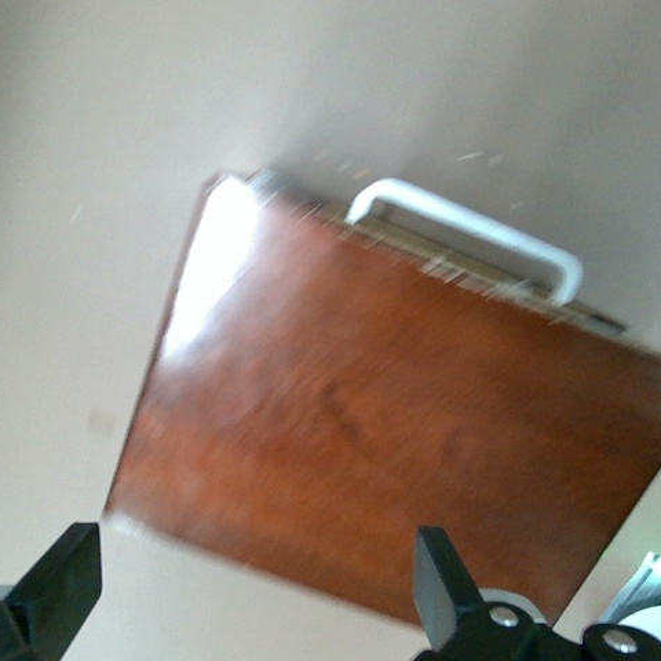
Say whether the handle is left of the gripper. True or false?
false
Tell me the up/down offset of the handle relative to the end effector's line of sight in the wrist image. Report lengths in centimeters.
16.9 cm up
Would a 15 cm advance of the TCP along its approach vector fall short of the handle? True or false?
true
